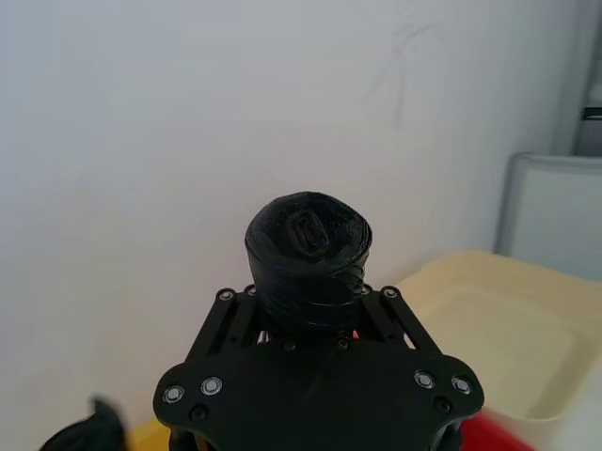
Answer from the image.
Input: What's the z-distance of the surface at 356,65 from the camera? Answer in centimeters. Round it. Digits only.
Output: 45
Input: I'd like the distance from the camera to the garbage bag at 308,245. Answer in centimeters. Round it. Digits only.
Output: 13
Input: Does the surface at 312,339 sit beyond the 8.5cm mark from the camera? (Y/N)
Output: Y
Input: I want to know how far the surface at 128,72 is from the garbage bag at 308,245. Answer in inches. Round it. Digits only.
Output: 11
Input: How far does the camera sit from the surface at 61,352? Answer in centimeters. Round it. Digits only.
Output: 34
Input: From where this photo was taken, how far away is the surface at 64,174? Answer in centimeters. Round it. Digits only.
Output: 30
